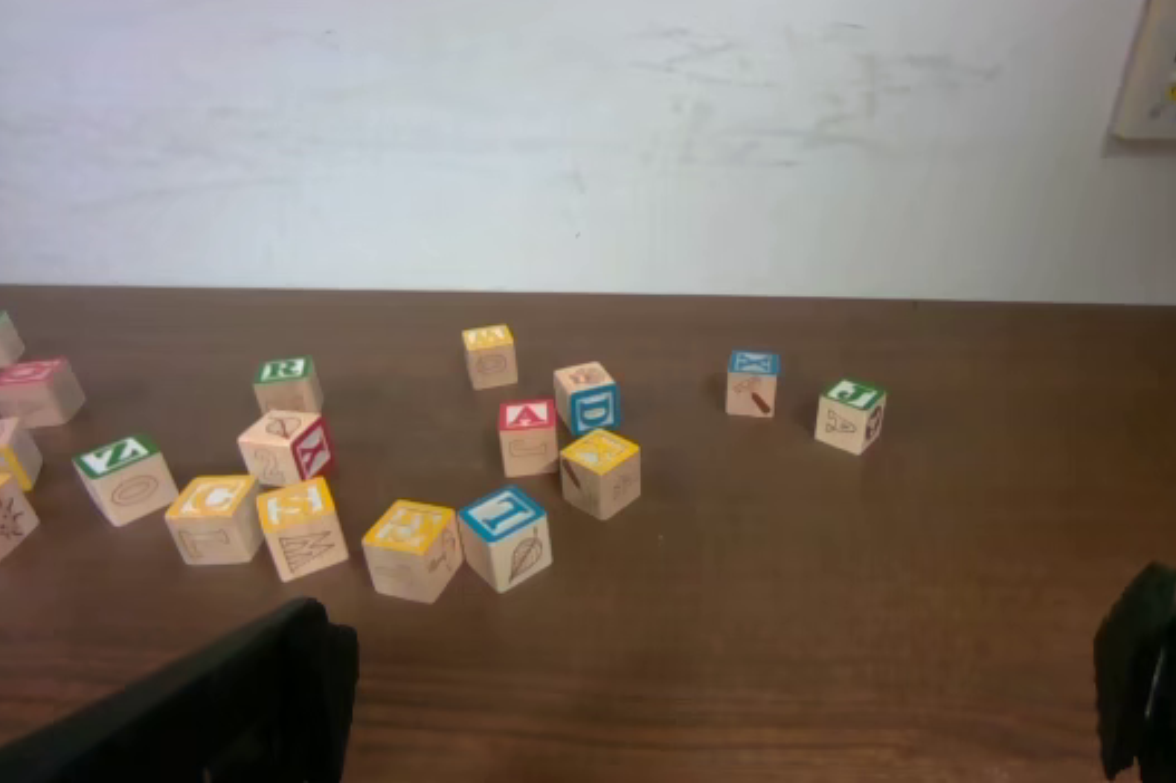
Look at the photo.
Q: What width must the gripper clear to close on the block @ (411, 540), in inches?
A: To fit around the block @ (411, 540), the fingers should spread 1.8 in.
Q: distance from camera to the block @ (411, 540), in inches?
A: The block @ (411, 540) has a depth from the camera of 12.4 in.
